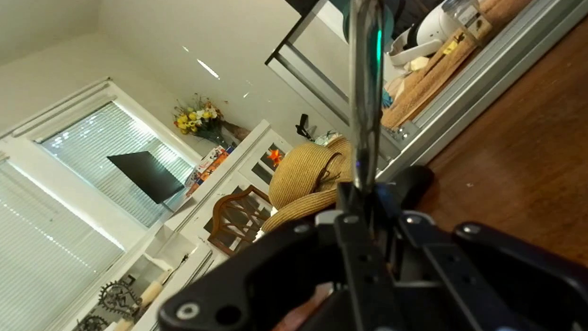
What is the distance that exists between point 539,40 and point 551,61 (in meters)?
0.035

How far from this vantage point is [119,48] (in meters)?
2.605

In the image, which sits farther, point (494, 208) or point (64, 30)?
point (64, 30)

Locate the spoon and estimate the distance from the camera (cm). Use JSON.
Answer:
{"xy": [366, 100], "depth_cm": 14.1}

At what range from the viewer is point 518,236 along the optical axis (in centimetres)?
26.9

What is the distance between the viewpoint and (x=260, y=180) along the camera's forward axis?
2.181 m

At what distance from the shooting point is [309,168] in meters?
0.663

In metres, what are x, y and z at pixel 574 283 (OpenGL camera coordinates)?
(0.076, -0.032, -0.093)

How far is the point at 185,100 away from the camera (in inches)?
105.13

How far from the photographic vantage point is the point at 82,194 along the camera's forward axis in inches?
76.99

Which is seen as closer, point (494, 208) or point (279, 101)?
point (494, 208)

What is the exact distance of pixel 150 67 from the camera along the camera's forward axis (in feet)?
8.536

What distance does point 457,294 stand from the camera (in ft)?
0.269

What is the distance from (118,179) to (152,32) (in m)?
1.029

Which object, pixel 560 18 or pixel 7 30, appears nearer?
pixel 560 18

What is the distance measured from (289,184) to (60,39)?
2.448 metres

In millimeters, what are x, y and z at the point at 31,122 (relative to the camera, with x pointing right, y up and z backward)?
(-1507, 248, -2012)

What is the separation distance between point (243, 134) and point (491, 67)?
7.290ft
